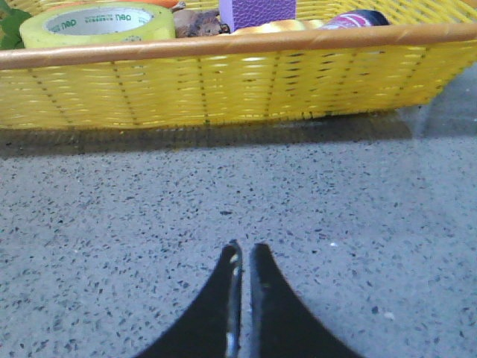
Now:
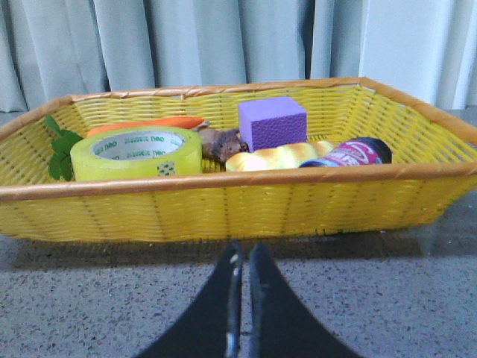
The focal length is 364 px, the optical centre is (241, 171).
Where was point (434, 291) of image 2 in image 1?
[425, 169]
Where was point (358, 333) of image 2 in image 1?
[342, 209]
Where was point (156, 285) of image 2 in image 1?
[128, 170]
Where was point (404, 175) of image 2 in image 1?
[406, 38]
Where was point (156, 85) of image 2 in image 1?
out of view
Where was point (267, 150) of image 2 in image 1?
[251, 28]
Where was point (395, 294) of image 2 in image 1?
[383, 173]
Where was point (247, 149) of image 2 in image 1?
[228, 31]
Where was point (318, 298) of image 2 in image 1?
[302, 179]
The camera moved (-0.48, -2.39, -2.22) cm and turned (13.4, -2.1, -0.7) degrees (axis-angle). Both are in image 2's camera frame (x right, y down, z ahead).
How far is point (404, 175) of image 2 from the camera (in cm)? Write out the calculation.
In image 1: (406, 38)
Lens distortion: small
With the camera's turn undone = (406, 38) rotated by (-13.4, 2.1, 0.7) degrees = (414, 129)
Parallax in y = 129 − 175 = -46 px
Pixels from centre = 129 − 171 = -42 px
Depth = (focal length × move down − pixels from centre × move ahead) ÷ parallax = (364 × (-2.39) − (-42) × (-2.22)) ÷ (-46) = (-869.96 − 93.24) ÷ (-46) = -963.2 ÷ (-46) = 20.9 cm
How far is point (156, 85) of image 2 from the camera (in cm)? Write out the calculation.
In image 1: out of view, so can't triangulate
Depth by eye ≈ 65.1 cm
